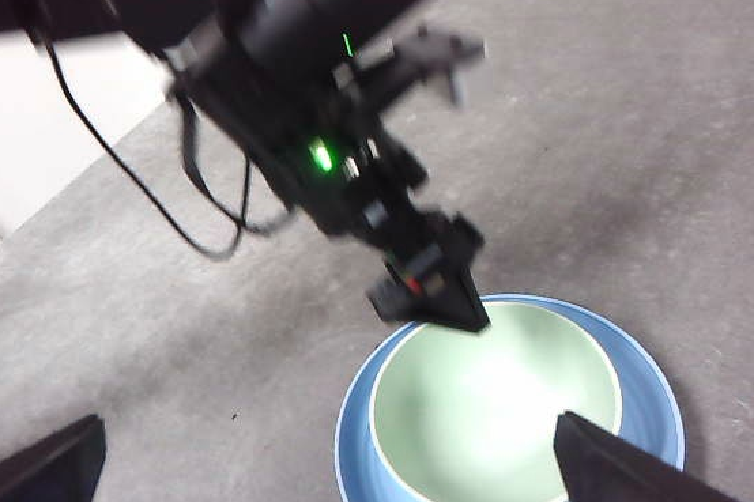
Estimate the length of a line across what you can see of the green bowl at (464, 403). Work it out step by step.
Actual size ≈ 13.3 cm
Edge pixels: (422, 500), (561, 317)
Size in the image = √((561 − 422)² + (500 − 317)²) = 230 px
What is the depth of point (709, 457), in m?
0.339
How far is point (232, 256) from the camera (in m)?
0.600
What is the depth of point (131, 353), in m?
0.559
